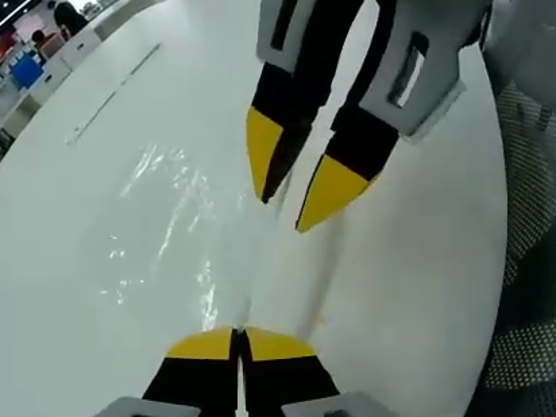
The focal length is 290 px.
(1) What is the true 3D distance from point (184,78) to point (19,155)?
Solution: Straight line: 61.1 centimeters.
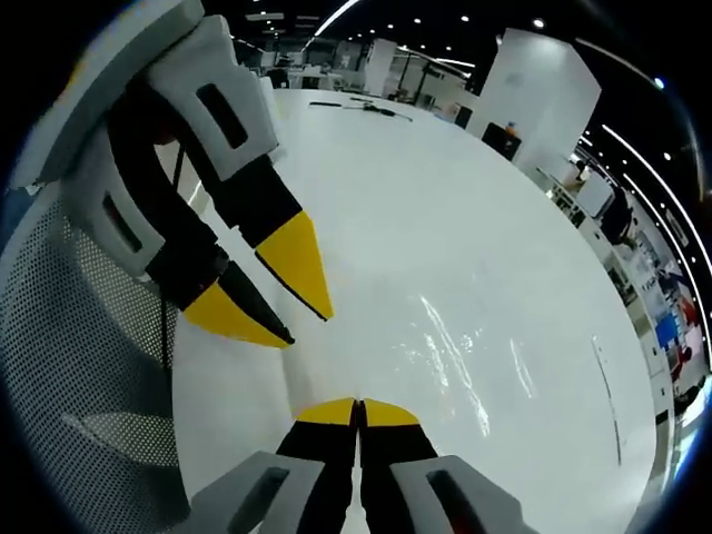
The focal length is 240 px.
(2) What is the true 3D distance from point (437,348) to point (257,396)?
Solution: Straight line: 15.4 centimeters.
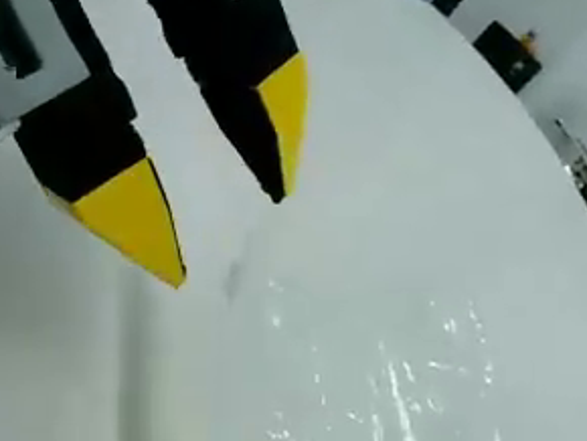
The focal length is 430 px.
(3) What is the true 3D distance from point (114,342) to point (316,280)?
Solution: Straight line: 11.1 centimeters.
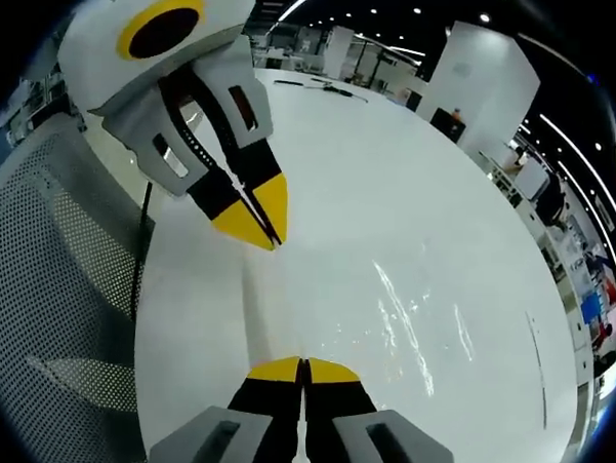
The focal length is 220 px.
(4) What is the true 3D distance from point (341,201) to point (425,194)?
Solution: Straight line: 20.9 centimeters.
